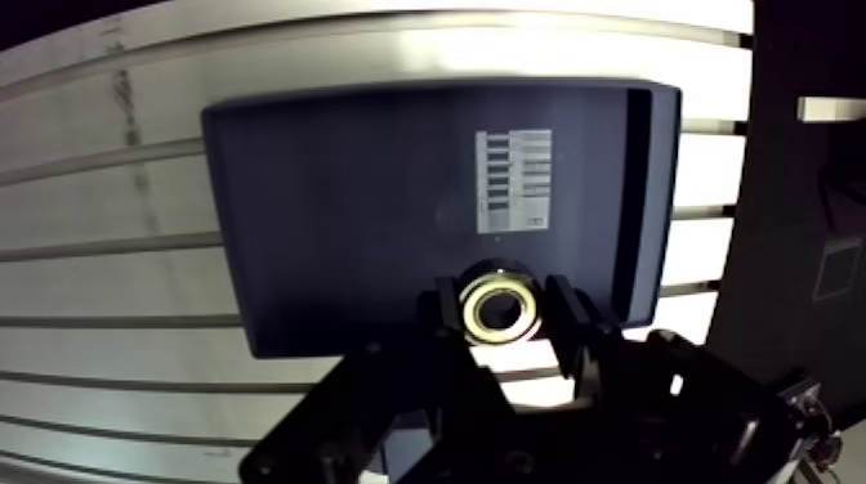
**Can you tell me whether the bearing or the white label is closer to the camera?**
The bearing.

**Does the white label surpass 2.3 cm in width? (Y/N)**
Y.

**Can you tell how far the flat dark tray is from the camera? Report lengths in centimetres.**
Around 23.4 cm.

